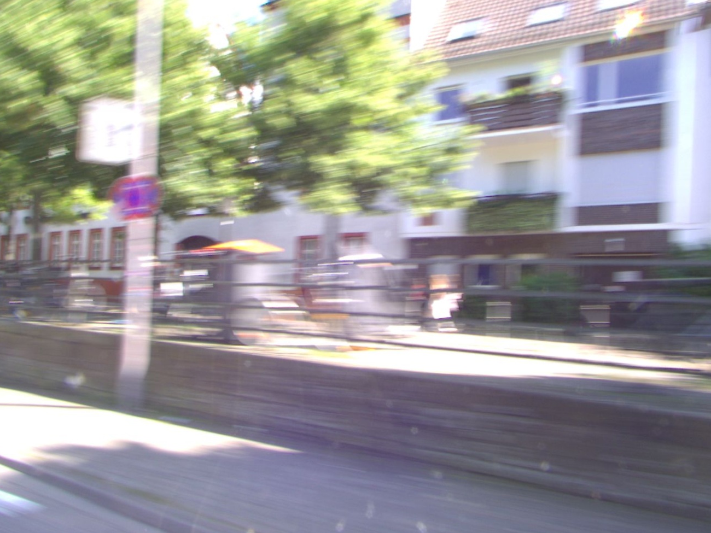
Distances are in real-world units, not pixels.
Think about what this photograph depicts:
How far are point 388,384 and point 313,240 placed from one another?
18.6 meters

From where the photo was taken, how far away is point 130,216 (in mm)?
6912

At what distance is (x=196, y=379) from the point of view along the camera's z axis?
6423 millimetres

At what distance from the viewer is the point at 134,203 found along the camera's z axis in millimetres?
6902

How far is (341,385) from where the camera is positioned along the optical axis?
204 inches

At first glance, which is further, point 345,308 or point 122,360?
point 122,360

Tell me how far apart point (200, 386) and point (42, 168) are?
599cm

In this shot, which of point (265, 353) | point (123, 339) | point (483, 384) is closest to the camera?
point (483, 384)

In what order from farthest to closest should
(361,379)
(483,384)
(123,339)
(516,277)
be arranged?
(516,277) → (123,339) → (361,379) → (483,384)

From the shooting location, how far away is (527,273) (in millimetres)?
21658

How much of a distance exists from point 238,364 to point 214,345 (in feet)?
2.08

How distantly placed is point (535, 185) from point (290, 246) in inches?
412

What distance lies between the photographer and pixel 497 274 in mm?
18819

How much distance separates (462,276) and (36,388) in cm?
1442

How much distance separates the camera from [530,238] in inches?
718

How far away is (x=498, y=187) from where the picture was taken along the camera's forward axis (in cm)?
1890

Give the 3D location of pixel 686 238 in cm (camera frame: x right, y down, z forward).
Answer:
(964, -76, 1592)

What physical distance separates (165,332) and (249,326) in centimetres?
186

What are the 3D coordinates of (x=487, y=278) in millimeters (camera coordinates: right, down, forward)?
(4733, 429, 19359)

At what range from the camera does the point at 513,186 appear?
1873cm

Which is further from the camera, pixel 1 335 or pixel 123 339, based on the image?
pixel 1 335

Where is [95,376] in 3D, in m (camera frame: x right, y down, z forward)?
(-3.78, 1.53, 7.64)
